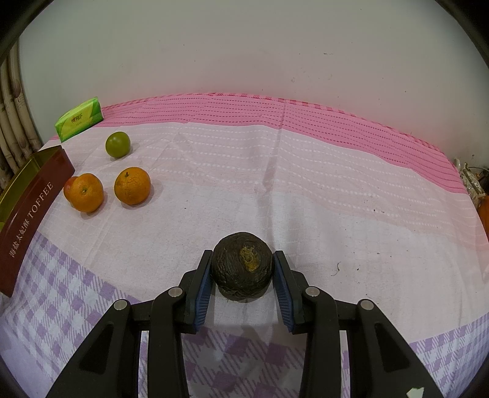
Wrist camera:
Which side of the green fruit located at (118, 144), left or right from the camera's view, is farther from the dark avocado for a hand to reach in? left
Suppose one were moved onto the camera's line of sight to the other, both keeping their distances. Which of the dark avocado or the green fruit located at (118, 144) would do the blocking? the dark avocado
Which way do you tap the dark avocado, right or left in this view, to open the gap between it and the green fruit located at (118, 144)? right
